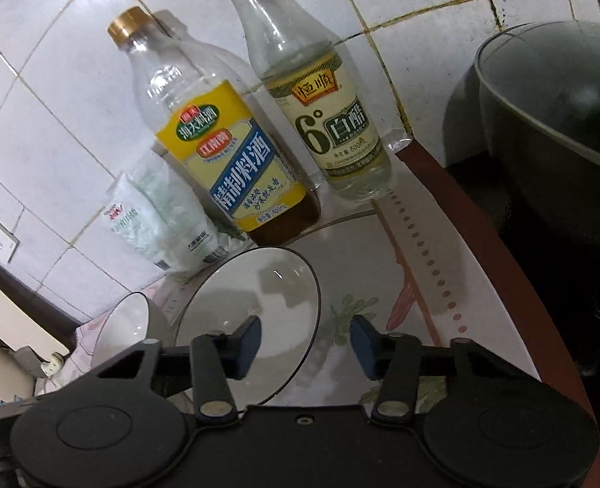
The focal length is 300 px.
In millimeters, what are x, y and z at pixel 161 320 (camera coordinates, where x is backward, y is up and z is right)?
(-251, -70, -129)

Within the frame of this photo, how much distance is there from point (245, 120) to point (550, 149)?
0.204 metres

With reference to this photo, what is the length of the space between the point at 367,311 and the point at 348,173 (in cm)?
11.8

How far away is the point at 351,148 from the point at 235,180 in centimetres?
9.9

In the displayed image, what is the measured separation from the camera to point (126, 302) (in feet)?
0.930

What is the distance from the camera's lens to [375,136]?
24.2 centimetres

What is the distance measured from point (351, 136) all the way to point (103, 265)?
379mm

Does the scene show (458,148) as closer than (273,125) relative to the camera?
No

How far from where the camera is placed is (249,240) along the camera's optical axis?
33.2 cm

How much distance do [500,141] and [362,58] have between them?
150mm

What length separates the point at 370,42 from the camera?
224 millimetres

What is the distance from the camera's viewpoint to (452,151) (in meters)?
0.309

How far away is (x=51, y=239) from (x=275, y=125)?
1.167 feet

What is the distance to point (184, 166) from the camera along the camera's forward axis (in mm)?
231

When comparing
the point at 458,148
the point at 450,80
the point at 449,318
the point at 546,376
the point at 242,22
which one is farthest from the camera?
the point at 458,148

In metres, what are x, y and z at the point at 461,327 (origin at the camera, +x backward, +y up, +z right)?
(-0.162, -0.052, 0.101)

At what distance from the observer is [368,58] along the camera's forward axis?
23.6 cm

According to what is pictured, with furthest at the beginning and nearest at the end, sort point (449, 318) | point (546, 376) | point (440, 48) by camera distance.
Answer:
1. point (440, 48)
2. point (449, 318)
3. point (546, 376)

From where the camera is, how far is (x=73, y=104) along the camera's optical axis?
21.5 centimetres

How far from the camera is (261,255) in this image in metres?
0.209

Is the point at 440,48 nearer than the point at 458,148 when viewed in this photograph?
Yes

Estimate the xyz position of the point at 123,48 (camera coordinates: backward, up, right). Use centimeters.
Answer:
(-16.9, 15.7, -14.0)

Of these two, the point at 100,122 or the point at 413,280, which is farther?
the point at 100,122
